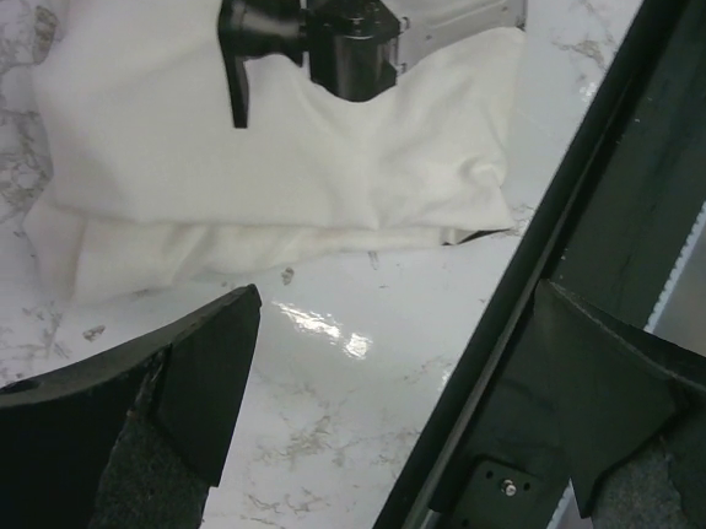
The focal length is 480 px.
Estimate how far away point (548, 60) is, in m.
0.336
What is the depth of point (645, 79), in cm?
37.4
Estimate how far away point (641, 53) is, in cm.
37.3
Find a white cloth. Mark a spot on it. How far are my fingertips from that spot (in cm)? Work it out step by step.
Where the fingertips would meet: pixel (394, 296), depth ≈ 14.9 cm
White cloth: pixel (162, 194), depth ≈ 19.8 cm
Ahead = object depth - fingertip depth = 19.8 - 14.9 = 4.9 cm
Right of the fingertips ≈ -9.7 cm
Down from the fingertips ≈ -3.6 cm
Straight-line distance = √(ahead² + right² + down²) = √(4.9² + (-9.7)² + (-3.6)²) = 11.4 cm
